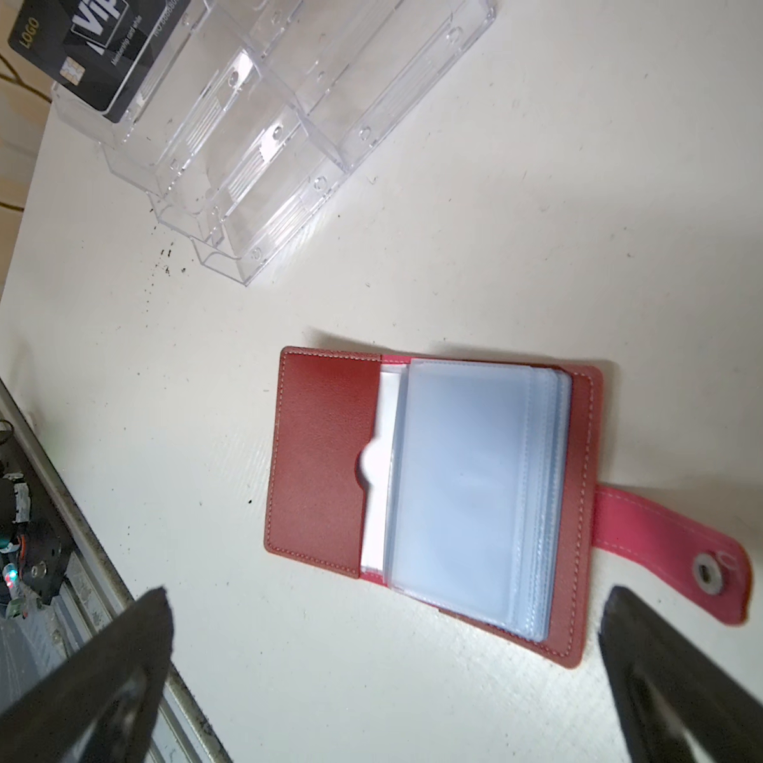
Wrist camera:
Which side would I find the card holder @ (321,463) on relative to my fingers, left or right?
left
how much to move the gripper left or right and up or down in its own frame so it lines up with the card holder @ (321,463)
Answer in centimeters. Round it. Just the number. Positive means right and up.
-3, -4
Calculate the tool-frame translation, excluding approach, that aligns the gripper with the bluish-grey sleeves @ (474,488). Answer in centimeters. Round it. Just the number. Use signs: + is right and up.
4, -3
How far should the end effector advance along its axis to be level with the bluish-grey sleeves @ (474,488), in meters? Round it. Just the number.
0.08
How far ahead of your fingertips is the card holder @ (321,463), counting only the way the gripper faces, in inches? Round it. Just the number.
4
